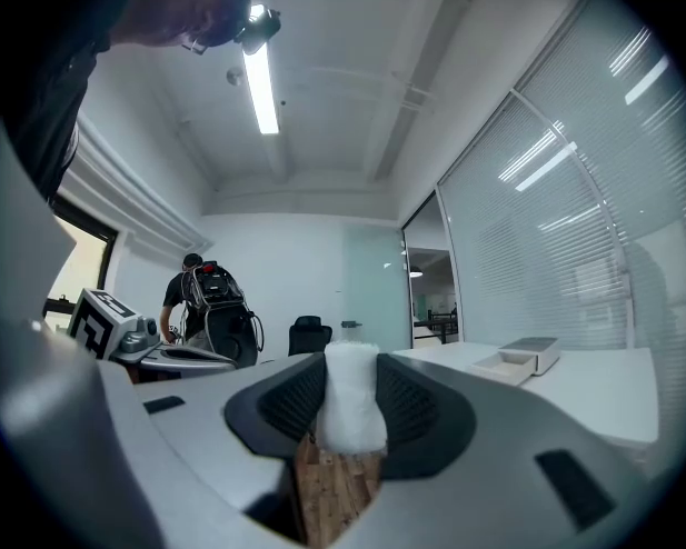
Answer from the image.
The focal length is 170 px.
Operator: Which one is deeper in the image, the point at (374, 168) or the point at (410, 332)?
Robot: the point at (374, 168)
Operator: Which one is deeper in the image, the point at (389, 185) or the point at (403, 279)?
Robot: the point at (389, 185)
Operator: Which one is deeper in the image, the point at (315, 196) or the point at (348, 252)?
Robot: the point at (315, 196)
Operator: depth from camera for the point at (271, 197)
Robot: 7.6 ft
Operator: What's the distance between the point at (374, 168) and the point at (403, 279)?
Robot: 5.7 ft
